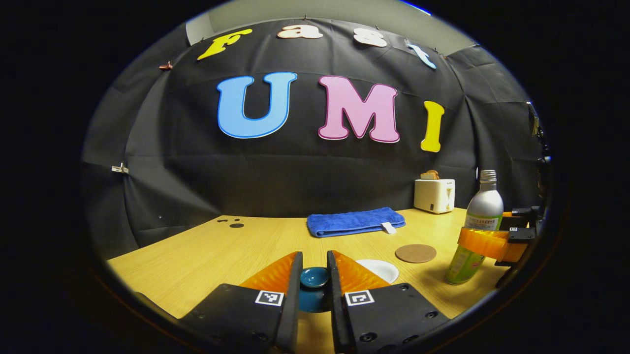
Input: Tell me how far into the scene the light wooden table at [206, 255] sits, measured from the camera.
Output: 26.2 centimeters
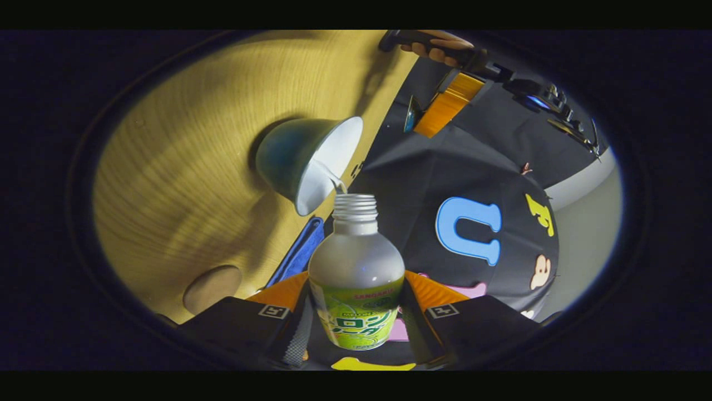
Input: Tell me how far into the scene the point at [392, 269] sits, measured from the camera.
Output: 9.2 centimeters
